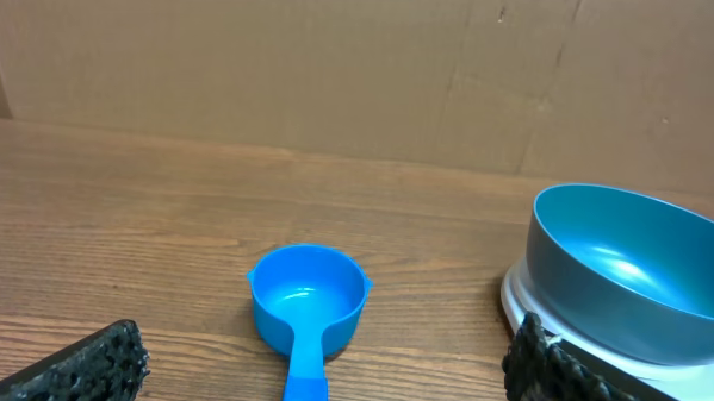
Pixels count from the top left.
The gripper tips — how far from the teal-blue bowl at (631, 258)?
37.3 centimetres
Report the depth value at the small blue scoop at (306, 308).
32.0 centimetres
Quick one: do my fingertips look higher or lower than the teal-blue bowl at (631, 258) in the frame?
Lower
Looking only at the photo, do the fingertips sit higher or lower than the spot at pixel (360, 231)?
Lower
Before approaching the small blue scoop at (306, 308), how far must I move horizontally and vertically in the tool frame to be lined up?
Left 2.2 centimetres / down 14.6 centimetres
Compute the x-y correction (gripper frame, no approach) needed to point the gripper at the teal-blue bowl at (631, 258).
Right 27.2 centimetres / down 12.6 centimetres
